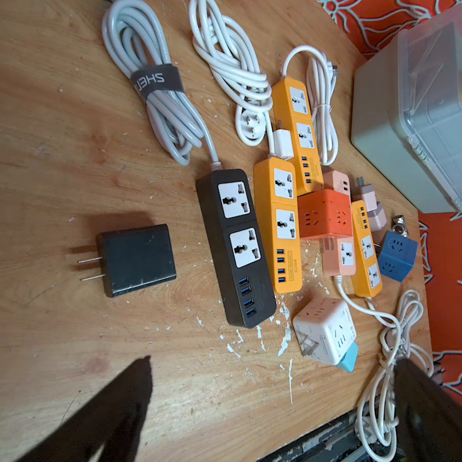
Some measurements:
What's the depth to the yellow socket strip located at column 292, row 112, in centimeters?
Looks like 36.0 centimeters.
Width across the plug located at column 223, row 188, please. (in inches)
Around 2.2 inches across.
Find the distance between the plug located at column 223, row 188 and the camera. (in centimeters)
26.7 centimeters, roughly.
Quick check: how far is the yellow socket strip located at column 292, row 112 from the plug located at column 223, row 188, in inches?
It's about 6.5 inches.
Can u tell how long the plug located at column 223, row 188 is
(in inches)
around 6.2 inches
